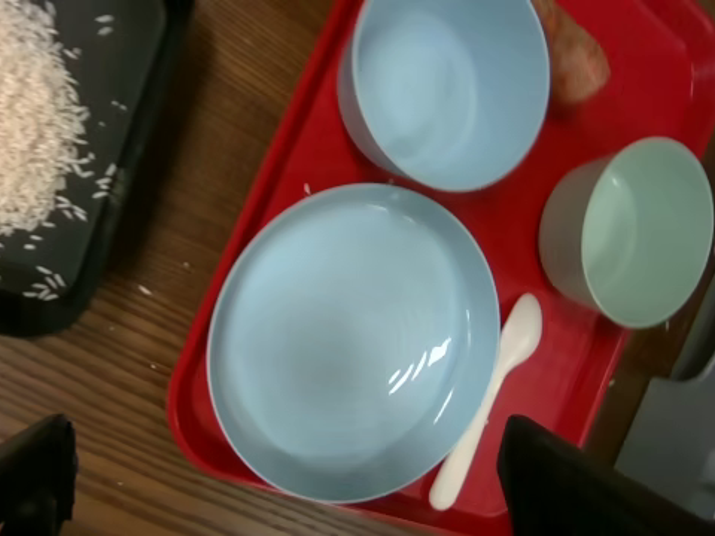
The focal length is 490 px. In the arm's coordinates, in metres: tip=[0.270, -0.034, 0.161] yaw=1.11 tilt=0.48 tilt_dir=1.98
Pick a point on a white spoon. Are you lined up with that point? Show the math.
White spoon: pixel (520, 337)
Going straight down, the gripper lands at: (184, 301)
Offset right in the picture: about 0.223 m
Offset up in the picture: about -0.031 m
Picture right, in the arm's axes = (cos(yaw), sin(yaw)) = (cos(1.11), sin(1.11)) = (0.445, 0.896)
Picture up, in the arm's axes = (-sin(yaw), cos(yaw)) = (-0.896, 0.445)
Move = offset right * picture right + offset up * picture up = 0.223 * (0.445, 0.896) + (-0.031) * (-0.896, 0.445) = (0.127, 0.186) m
Target = tip + move = (0.270, -0.034) + (0.127, 0.186) = (0.397, 0.152) m
Length of the move = sqrt(0.127^2 + 0.186^2) = 0.225 m
Lined up (within 0.02 m)? 0.225 >= 0.02, so no
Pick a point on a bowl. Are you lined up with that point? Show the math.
Bowl: pixel (444, 81)
Going straight down, the gripper lands at: (184, 301)
Offset right in the picture: about 0.156 m
Offset up in the picture: about 0.132 m
Picture right, in the arm's axes = (cos(yaw), sin(yaw)) = (cos(1.11), sin(1.11)) = (0.445, 0.896)
Picture up, in the arm's axes = (-sin(yaw), cos(yaw)) = (-0.896, 0.445)
Move = offset right * picture right + offset up * picture up = 0.156 * (0.445, 0.896) + 0.132 * (-0.896, 0.445) = (-0.049, 0.199) m
Target = tip + move = (0.270, -0.034) + (-0.049, 0.199) = (0.221, 0.165) m
Length of the move = sqrt((-0.049)^2 + 0.199^2) = 0.205 m
Lined up (within 0.02 m)? 0.205 >= 0.02, so no
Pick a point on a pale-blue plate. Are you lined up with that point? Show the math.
Pale-blue plate: pixel (355, 340)
Going straight down, the gripper lands at: (184, 301)
Offset right in the picture: about 0.101 m
Offset up in the picture: about -0.027 m
Picture right, in the arm's axes = (cos(yaw), sin(yaw)) = (cos(1.11), sin(1.11)) = (0.445, 0.896)
Picture up, in the arm's axes = (-sin(yaw), cos(yaw)) = (-0.896, 0.445)
Move = offset right * picture right + offset up * picture up = 0.101 * (0.445, 0.896) + (-0.027) * (-0.896, 0.445) = (0.069, 0.078) m
Target = tip + move = (0.270, -0.034) + (0.069, 0.078) = (0.339, 0.044) m
Length of the move = sqrt(0.069^2 + 0.078^2) = 0.104 m
Lined up (within 0.02 m)? 0.104 >= 0.02, so no
